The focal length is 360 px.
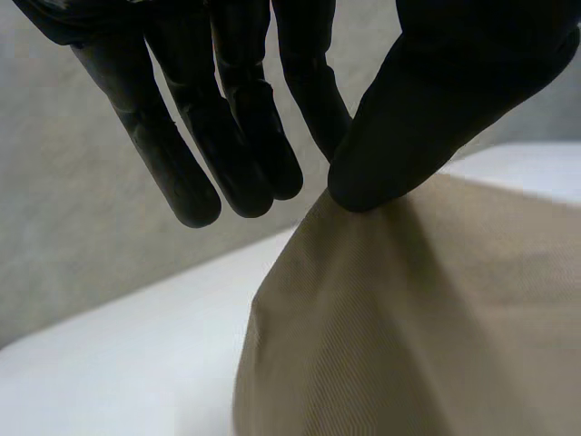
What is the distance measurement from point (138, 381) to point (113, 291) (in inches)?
13.02

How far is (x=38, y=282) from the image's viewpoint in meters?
0.638

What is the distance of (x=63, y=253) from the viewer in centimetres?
64.3

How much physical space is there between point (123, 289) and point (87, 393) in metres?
0.300

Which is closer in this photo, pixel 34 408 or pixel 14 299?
pixel 34 408

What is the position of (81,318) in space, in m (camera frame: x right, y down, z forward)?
(-0.383, 0.178, 0.644)

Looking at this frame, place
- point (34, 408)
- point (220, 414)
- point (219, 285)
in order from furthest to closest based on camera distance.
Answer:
point (219, 285) → point (34, 408) → point (220, 414)

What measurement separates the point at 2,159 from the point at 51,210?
4.23 inches

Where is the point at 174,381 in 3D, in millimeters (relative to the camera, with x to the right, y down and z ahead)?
(-125, 172, 379)

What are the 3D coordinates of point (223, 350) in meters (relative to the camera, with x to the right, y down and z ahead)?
(-0.078, 0.149, 0.410)

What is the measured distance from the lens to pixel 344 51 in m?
0.753

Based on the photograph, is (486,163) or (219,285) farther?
(486,163)

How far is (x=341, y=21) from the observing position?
0.740 metres

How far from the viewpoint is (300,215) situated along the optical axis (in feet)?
2.590

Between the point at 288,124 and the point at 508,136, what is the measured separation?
63.2 centimetres

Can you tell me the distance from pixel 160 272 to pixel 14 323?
0.861 feet

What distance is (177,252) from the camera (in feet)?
2.338

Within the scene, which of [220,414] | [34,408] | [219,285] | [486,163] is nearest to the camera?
[220,414]

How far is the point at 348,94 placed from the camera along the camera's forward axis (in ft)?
2.541

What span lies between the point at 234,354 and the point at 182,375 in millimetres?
59

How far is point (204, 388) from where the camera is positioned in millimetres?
355

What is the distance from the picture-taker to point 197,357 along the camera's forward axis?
0.412 metres
